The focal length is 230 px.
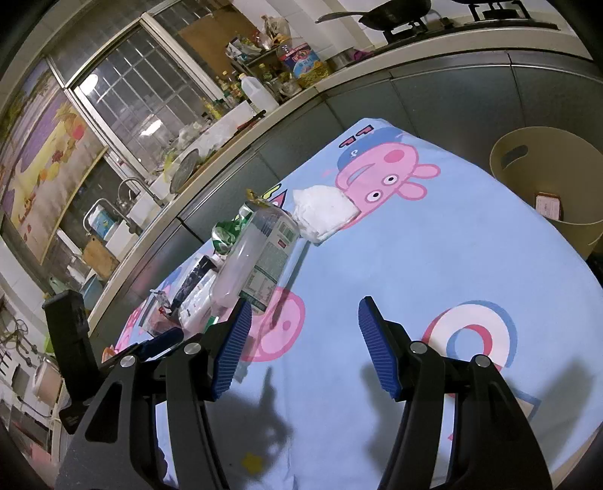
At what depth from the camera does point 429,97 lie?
0.47 metres

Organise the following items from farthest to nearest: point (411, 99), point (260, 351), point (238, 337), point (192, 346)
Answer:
point (411, 99)
point (260, 351)
point (238, 337)
point (192, 346)

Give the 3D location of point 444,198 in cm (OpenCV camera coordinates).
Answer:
(14.6, -4.9, 20.5)

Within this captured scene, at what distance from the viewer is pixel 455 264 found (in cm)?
16.3

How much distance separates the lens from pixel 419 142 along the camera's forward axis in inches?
11.27

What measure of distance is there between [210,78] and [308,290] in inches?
59.99

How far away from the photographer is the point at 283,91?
1.00 metres

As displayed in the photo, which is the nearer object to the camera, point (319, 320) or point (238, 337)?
point (238, 337)

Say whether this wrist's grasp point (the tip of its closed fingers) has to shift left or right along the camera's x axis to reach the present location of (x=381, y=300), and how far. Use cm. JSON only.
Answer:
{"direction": "right", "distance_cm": 6.6}

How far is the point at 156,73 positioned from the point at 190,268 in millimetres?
1679

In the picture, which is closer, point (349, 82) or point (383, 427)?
point (383, 427)

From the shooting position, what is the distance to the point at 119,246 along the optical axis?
3.706ft

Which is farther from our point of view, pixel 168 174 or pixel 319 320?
pixel 168 174

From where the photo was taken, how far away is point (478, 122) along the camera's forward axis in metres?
0.39

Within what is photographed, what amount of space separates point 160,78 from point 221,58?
1.610 feet

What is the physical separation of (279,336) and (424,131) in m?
0.70

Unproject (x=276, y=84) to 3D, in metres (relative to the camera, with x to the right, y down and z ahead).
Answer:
(-0.153, -0.909, 1.070)

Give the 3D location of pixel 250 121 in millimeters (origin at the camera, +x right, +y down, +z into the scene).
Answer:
(-226, -521, 856)

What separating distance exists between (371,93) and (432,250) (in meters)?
0.69

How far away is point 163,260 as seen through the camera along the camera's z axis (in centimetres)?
81.0

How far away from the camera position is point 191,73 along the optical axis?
105.2 centimetres

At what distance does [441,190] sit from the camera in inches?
8.43

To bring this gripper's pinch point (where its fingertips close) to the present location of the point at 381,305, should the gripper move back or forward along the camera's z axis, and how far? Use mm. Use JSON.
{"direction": "forward", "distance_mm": 57}

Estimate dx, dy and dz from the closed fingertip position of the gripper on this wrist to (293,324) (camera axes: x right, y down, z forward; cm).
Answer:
(-1.2, 4.4, 10.2)

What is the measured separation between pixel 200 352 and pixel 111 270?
161.1 centimetres

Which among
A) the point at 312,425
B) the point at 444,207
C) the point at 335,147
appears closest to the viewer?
the point at 312,425

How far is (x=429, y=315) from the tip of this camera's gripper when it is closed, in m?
0.10
